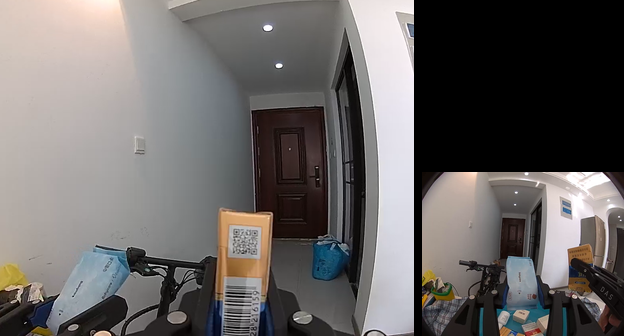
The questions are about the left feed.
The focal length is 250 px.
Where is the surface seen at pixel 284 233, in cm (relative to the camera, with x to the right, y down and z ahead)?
(128.2, 106.6, 382.4)

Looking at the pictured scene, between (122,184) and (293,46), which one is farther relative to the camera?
(293,46)

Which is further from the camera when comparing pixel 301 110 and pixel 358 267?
pixel 301 110

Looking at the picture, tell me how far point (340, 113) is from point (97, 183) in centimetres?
275.0

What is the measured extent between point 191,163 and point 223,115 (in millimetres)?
1018

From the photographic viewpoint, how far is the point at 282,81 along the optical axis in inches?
134.57

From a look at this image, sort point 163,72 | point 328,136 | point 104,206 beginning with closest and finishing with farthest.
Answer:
1. point 104,206
2. point 163,72
3. point 328,136

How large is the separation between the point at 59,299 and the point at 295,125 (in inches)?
159.78

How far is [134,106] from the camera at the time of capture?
4.285 feet

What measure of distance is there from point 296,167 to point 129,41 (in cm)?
325.6

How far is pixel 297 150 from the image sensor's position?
378.7 centimetres

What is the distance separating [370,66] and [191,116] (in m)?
1.361

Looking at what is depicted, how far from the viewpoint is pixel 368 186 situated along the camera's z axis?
126.0 centimetres

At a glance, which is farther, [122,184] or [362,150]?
[362,150]

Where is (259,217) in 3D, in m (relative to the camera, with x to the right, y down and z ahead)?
(0.019, 0.018, 0.088)

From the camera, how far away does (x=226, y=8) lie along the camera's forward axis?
1652 millimetres

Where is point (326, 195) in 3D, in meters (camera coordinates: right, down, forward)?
(1.881, 0.407, 3.573)

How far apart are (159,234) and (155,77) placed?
0.984 metres

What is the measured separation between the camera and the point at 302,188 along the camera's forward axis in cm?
373.7

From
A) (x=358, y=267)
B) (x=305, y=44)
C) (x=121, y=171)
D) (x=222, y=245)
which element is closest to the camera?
(x=222, y=245)

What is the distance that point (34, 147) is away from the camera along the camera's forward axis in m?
0.736

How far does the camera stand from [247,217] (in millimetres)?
88

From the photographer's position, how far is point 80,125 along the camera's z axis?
3.105ft
